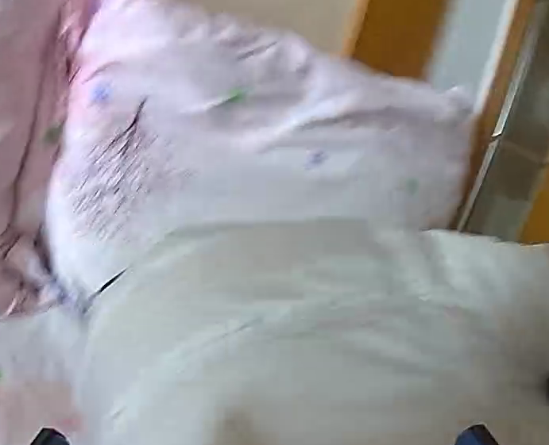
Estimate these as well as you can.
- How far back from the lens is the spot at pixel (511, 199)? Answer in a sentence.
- Looking through the camera, the spot at pixel (511, 199) is about 161 centimeters away.
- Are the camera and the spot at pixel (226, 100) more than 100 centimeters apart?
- No.
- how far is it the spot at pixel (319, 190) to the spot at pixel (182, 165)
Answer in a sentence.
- The real-world distance between the spot at pixel (319, 190) and the spot at pixel (182, 165) is approximately 15 centimeters.
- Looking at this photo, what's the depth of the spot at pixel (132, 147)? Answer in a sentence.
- The spot at pixel (132, 147) appears at a camera distance of 45 centimeters.
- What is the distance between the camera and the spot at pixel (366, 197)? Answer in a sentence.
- The picture puts the spot at pixel (366, 197) at a depth of 55 centimeters.
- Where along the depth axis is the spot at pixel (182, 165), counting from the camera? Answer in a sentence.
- In camera coordinates, the spot at pixel (182, 165) has a depth of 47 centimeters.
